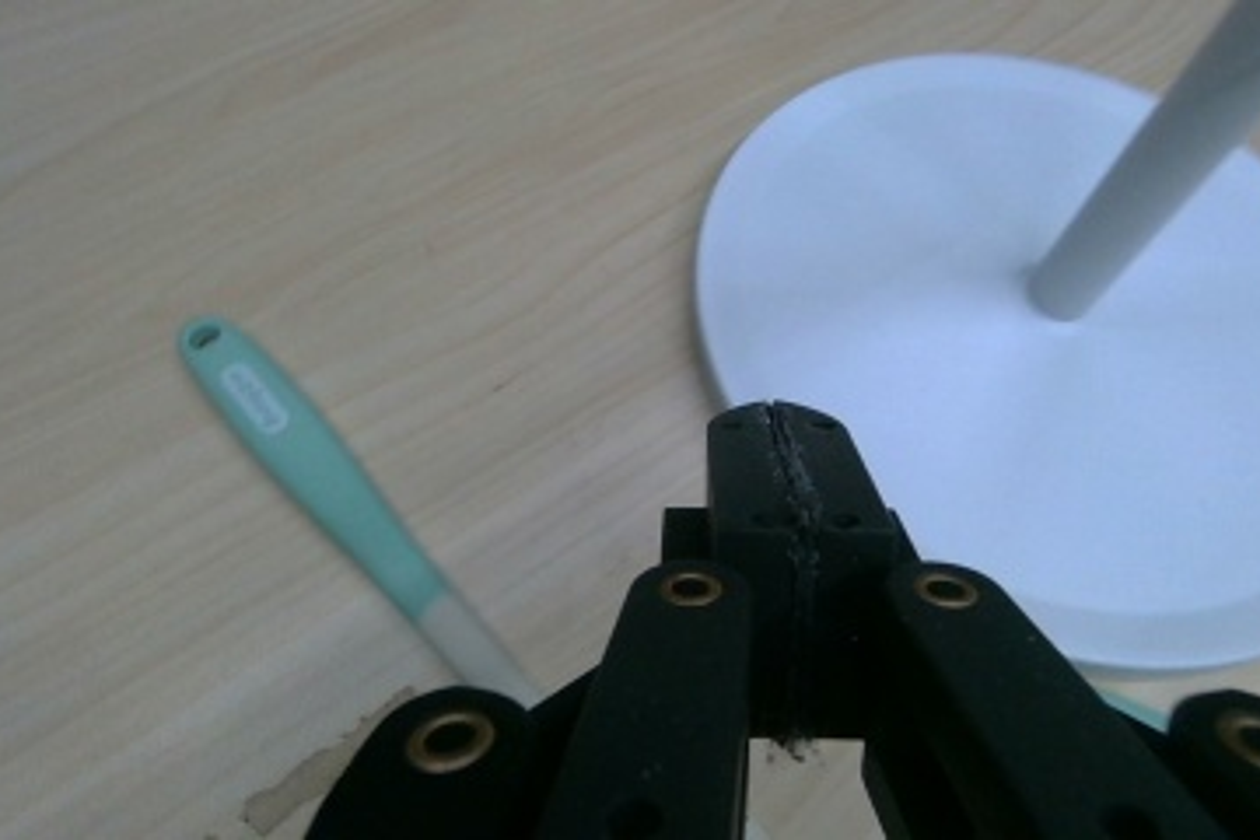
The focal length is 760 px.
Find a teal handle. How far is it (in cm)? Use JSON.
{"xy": [278, 425], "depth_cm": 19.0}
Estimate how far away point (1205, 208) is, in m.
0.24
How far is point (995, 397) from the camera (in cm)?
20.0
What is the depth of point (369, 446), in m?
0.19
